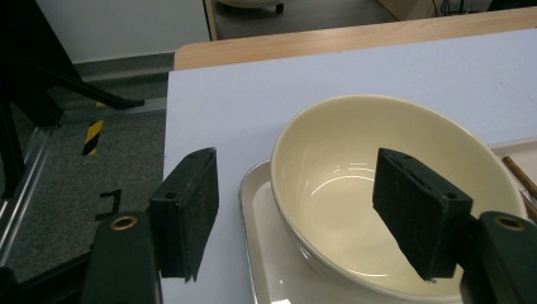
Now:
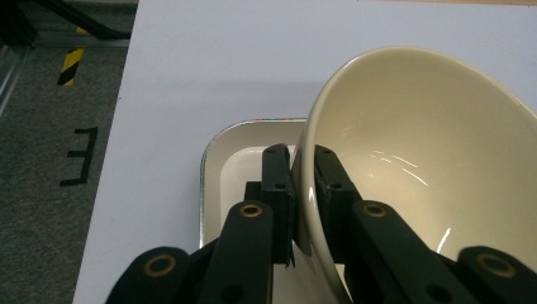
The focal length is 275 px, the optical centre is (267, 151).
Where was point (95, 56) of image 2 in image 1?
[114, 125]
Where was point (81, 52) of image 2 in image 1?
[101, 123]
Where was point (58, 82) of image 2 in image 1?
[83, 153]
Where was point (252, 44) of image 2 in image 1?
[261, 100]
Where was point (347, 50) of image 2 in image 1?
[337, 93]
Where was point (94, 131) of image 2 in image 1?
[117, 193]
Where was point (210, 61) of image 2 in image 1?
[230, 118]
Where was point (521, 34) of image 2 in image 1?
[479, 59]
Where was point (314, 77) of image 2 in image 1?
hidden
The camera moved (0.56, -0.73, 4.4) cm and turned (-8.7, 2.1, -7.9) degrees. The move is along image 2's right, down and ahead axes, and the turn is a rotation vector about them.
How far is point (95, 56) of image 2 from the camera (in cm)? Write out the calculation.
Match in image 1: (114, 125)
Lens distortion: small
Without the rotation = (114, 125) rotated by (8.7, -2.1, 7.9) degrees = (104, 58)
Shift in x = 104 − 95 = 9 px, too small to triangulate
Estimated depth ≈ 100.8 cm
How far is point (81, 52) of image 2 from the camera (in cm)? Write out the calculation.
Match in image 1: (101, 123)
Lens distortion: small
Without the rotation = (101, 123) rotated by (8.7, -2.1, 7.9) degrees = (90, 54)
Shift in x = 90 − 81 = 9 px, too small to triangulate
Estimated depth ≈ 101.4 cm
